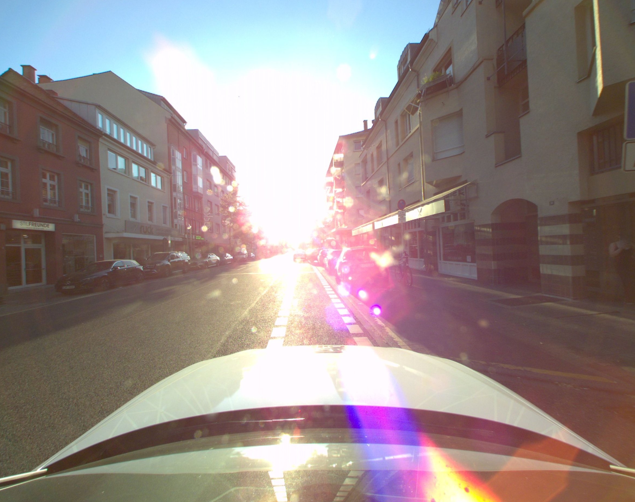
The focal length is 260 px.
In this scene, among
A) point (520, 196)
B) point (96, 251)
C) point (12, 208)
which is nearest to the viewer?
point (520, 196)

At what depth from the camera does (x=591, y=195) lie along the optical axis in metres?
5.76

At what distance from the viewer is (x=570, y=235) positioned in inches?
244

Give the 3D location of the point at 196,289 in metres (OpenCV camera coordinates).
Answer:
(-4.90, 1.52, 10.72)

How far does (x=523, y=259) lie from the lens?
8.98 meters

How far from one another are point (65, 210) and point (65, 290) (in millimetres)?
6546

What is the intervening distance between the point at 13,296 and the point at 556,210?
67.3ft

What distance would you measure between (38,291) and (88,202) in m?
6.69

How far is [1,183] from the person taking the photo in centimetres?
1236

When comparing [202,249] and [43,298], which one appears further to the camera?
[202,249]

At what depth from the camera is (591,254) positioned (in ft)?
23.0

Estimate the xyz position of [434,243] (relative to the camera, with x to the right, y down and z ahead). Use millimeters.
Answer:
(5637, -377, 12630)

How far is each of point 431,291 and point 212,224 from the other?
38.3 m

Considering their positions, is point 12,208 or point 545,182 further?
point 12,208

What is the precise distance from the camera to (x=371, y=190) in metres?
23.0

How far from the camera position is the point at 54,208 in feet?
48.3

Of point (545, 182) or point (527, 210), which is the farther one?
point (527, 210)

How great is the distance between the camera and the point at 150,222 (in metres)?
24.5

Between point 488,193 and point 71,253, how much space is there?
885 inches

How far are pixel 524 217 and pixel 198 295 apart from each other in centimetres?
1155

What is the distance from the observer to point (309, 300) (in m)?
8.04

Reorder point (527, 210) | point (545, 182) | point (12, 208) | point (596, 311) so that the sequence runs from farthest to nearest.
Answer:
point (12, 208)
point (527, 210)
point (545, 182)
point (596, 311)

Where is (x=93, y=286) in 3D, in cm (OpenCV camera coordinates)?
(-1013, 157, 1202)
